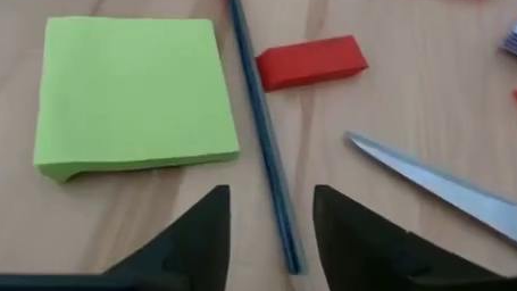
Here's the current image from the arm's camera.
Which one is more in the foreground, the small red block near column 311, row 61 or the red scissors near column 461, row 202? Comparing the small red block near column 311, row 61 and the red scissors near column 461, row 202, the smaller distance from the camera belongs to the red scissors.
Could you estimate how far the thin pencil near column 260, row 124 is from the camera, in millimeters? The thin pencil near column 260, row 124 has a depth from the camera of 157 millimeters.
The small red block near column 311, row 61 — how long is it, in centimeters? The longest side of the small red block near column 311, row 61 is approximately 5.0 centimeters.
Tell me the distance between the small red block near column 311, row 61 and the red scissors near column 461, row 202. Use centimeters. Straight-line distance, the small red block near column 311, row 61 to the red scissors near column 461, row 202: 8.5 centimeters.
